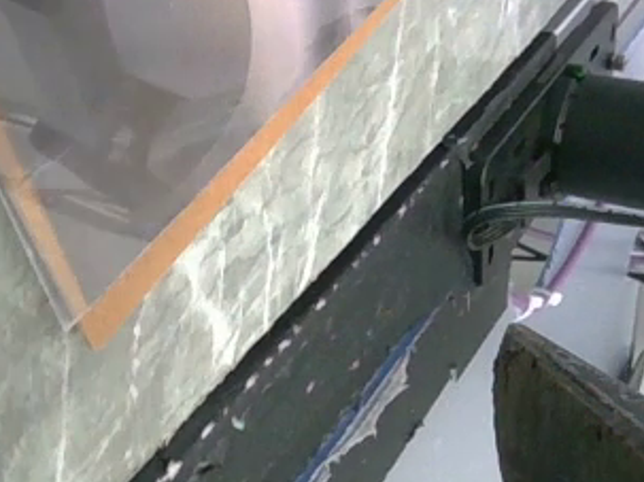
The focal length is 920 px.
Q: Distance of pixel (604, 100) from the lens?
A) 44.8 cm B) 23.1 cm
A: A
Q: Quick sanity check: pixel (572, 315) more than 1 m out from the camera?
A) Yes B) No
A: B
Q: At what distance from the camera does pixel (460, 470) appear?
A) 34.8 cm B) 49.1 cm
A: B
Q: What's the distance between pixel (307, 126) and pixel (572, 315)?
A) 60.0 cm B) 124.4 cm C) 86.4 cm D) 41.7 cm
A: D
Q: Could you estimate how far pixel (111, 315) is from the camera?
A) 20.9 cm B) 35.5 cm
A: A
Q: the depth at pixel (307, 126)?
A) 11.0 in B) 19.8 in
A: A
